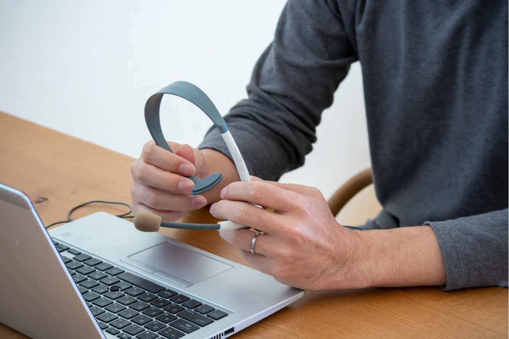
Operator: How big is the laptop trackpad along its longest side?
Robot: roughly 0.124 meters
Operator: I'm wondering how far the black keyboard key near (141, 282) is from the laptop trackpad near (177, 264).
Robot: roughly 0.067 meters
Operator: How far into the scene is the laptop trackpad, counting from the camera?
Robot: roughly 1.015 meters
